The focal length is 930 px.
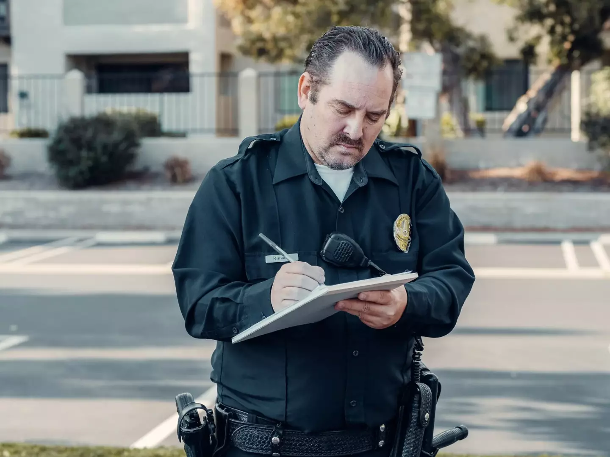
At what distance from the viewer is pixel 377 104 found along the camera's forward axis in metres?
2.38

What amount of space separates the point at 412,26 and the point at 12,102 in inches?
437

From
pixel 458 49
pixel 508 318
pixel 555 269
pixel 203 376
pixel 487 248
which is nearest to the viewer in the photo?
pixel 203 376

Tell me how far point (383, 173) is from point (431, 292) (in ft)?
1.18

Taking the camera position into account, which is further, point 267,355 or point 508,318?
point 508,318

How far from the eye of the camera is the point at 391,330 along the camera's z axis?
2453 millimetres

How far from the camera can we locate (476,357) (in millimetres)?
7480

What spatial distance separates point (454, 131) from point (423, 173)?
1905 cm

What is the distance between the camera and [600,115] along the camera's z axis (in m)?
18.4

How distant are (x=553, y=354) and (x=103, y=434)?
12.4ft

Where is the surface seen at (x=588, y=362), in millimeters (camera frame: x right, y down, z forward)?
(2226, 1051, 7301)

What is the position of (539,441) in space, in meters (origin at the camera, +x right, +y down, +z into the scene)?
(1.38, 1.25, 5.47)

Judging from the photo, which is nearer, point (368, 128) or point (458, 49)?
point (368, 128)

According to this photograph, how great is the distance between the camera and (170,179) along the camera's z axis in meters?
19.1

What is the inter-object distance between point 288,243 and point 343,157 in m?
0.27

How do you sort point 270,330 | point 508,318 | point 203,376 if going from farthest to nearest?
1. point 508,318
2. point 203,376
3. point 270,330

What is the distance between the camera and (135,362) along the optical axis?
7.41 meters

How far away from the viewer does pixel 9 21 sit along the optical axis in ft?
86.2

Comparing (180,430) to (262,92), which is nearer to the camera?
(180,430)

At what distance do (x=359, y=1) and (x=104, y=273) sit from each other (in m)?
7.83

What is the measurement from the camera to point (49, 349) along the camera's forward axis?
788cm

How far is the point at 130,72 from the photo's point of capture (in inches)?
1079

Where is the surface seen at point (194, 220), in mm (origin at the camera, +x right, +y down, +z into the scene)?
(-290, -22, 2441)
